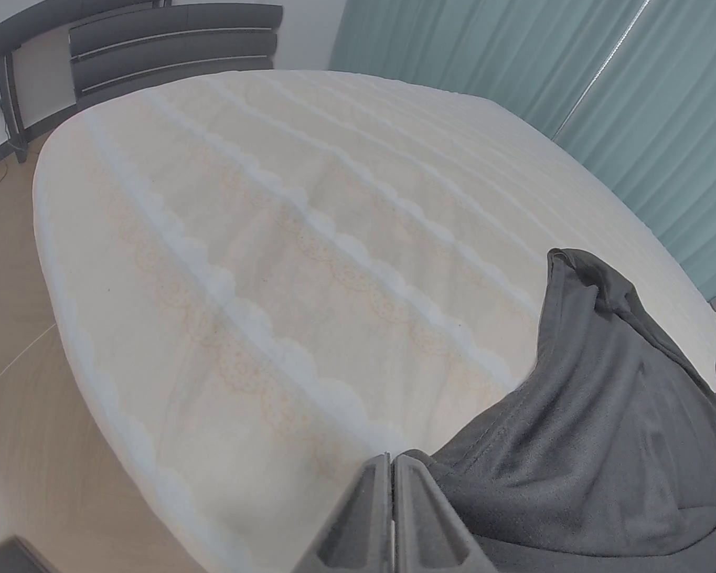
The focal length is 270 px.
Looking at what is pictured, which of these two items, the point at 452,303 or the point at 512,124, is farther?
the point at 512,124

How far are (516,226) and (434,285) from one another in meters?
0.15

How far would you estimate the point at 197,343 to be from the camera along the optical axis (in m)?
0.11

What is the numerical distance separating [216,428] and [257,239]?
10.3 centimetres

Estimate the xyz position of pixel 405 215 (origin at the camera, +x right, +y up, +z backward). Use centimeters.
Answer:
(3.5, 5.5, -20.6)

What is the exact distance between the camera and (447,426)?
0.372 feet

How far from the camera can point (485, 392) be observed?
0.13 m

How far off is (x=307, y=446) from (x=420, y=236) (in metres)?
0.15

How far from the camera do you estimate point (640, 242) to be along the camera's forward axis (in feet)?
1.60

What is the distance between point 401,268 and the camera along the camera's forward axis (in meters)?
0.17

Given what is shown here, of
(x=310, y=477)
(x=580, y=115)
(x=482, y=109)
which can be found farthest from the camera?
(x=580, y=115)

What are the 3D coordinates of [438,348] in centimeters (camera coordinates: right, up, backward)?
(4.3, -3.3, -13.9)

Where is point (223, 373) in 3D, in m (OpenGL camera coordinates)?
(-0.059, -0.036, -0.109)

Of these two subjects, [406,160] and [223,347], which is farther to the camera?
[406,160]

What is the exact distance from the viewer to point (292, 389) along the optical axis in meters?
0.11

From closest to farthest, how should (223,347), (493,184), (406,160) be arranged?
(223,347)
(406,160)
(493,184)

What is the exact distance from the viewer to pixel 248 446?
0.09 m

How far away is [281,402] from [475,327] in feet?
0.39

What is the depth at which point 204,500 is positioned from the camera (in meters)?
0.08

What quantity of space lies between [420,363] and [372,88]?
52.6 cm

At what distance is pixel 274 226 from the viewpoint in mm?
165

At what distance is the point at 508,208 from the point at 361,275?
214 millimetres

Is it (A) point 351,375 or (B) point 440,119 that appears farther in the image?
(B) point 440,119
